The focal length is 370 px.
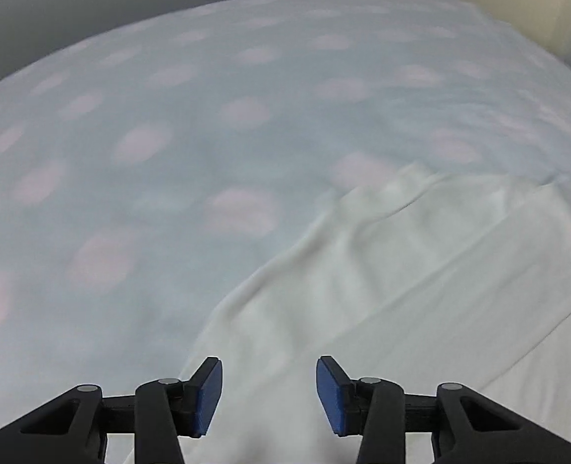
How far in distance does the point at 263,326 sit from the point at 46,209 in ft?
0.97

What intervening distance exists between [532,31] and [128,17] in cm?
185.6

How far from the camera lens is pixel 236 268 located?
0.32m

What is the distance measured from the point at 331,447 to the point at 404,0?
3.286ft

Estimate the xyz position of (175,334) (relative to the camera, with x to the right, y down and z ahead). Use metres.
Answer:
(-0.090, 0.083, 0.285)

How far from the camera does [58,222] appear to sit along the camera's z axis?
1.179 ft

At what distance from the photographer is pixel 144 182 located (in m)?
0.39

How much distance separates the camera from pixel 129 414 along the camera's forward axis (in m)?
0.08

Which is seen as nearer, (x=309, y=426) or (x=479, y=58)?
(x=309, y=426)

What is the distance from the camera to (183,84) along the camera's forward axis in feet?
1.70

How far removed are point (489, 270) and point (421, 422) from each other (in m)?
0.29

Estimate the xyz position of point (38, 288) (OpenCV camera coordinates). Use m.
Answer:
(-0.249, 0.050, 0.310)

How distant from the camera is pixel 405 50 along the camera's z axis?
597 mm

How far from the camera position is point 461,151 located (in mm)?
426

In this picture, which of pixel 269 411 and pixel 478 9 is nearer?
pixel 269 411

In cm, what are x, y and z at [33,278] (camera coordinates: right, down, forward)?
(-26.1, 4.1, 31.6)

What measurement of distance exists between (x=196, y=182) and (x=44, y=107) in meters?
0.39

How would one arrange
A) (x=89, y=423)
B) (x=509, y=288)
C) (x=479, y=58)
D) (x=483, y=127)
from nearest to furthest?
(x=89, y=423)
(x=509, y=288)
(x=483, y=127)
(x=479, y=58)

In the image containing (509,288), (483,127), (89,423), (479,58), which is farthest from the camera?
(479,58)

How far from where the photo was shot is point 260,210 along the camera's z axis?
1.191ft

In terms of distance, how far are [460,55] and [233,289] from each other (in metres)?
0.62

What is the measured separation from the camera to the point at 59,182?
39.8cm

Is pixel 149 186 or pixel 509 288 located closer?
pixel 509 288
